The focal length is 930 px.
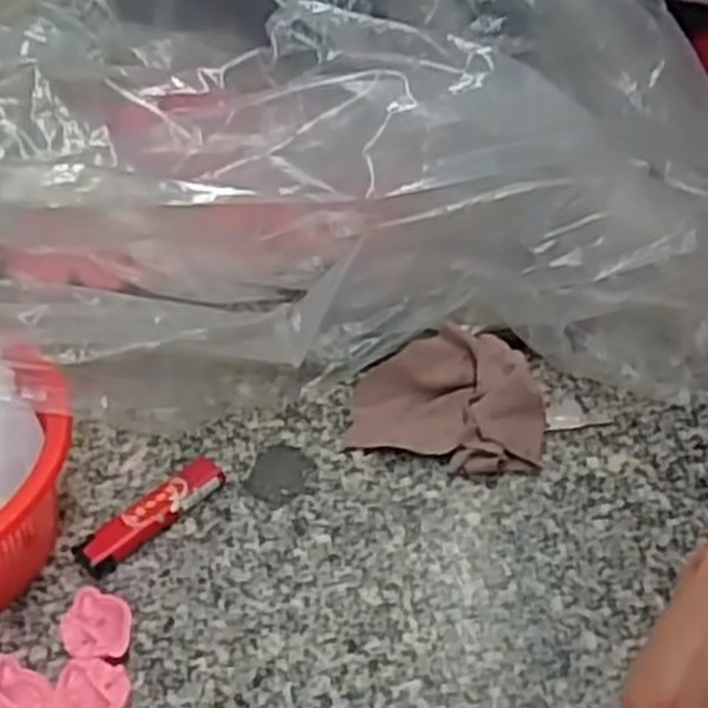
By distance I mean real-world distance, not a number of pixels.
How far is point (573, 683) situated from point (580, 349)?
7.75 inches

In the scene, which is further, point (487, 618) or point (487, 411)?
point (487, 411)

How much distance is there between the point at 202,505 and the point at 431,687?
5.56 inches

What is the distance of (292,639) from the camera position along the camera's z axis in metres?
0.391

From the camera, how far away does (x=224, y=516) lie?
0.442 m

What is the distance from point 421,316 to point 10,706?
0.250 m

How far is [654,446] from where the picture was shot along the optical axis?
460 mm

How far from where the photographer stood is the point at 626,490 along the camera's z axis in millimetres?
441

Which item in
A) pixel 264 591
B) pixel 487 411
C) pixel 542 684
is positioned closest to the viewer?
pixel 542 684

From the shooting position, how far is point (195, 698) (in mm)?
374

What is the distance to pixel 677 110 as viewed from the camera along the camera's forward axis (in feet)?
2.026

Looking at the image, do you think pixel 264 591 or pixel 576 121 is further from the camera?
pixel 576 121

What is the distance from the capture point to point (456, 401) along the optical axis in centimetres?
47.6

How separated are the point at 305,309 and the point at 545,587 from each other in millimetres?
172

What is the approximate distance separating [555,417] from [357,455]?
106mm

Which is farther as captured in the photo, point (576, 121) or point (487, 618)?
point (576, 121)

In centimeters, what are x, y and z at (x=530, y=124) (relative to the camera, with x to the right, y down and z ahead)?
(8.4, -10.9, 44.7)

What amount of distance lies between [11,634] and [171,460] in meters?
0.111

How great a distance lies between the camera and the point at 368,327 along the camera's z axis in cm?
46.7

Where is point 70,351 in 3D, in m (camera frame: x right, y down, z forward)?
(-0.114, -0.001, 0.381)

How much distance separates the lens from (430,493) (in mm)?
445

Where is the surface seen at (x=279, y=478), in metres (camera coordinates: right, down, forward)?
(-0.037, 0.062, 0.457)

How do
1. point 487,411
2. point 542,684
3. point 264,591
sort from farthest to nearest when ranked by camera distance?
point 487,411
point 264,591
point 542,684
